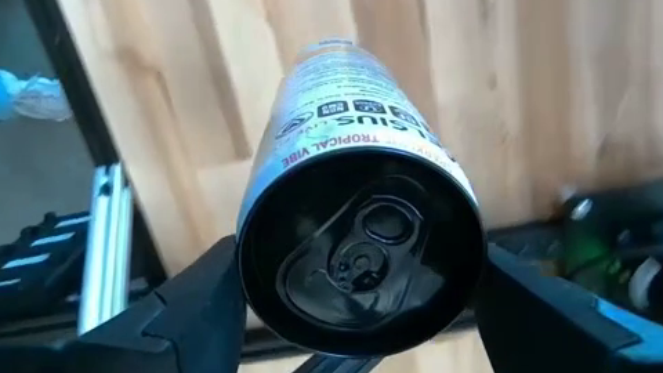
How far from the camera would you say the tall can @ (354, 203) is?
0.095 meters

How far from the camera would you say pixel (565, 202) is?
0.321 meters

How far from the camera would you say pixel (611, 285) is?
0.305 meters

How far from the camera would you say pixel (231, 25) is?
0.286 meters

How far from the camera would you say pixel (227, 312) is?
0.085 meters

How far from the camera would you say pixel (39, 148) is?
1.248 meters

